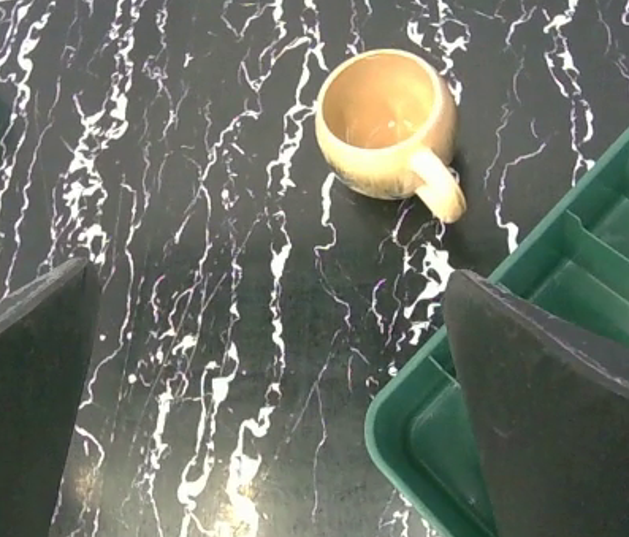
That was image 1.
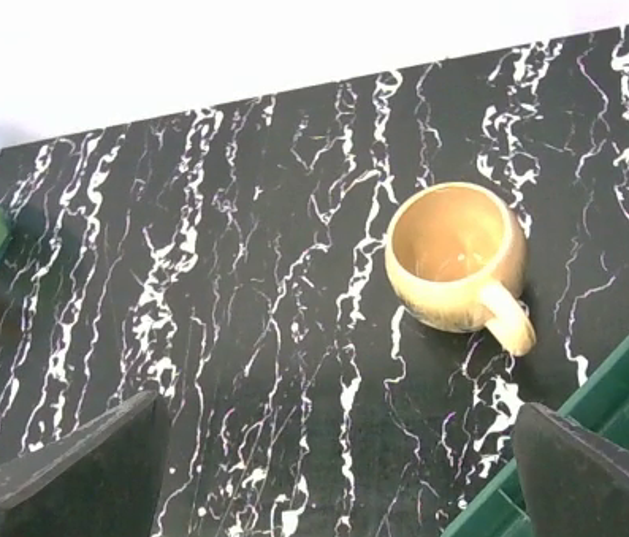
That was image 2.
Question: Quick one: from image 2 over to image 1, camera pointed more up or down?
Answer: Down.

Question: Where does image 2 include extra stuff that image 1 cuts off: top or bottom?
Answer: Top.

